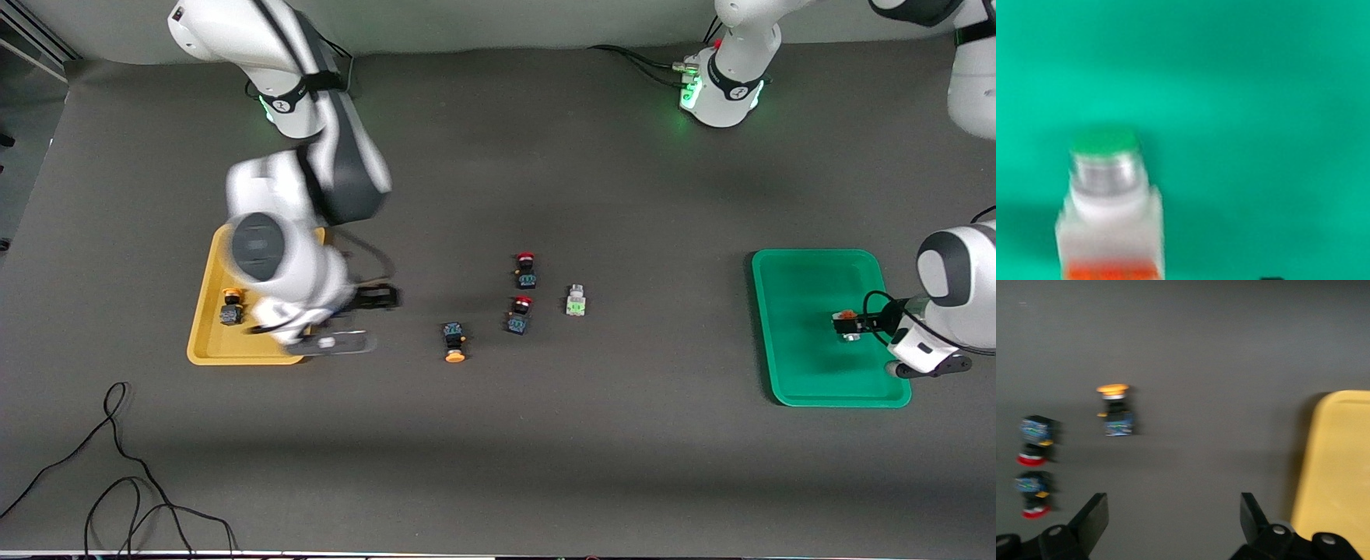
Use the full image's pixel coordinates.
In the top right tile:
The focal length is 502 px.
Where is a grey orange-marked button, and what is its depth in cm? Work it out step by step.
Location: (1109, 216)
Edge pixels: (1057, 222), (1162, 222)
Apparent span = 1162 - 1057 = 105 px
Real span ≈ 4.0 cm
Depth = focal length · real span / apparent span = 502 · 4.0 / 105 = 19.1 cm
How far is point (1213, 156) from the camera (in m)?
0.20
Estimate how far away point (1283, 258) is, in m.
0.21
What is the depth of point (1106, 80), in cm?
18.4
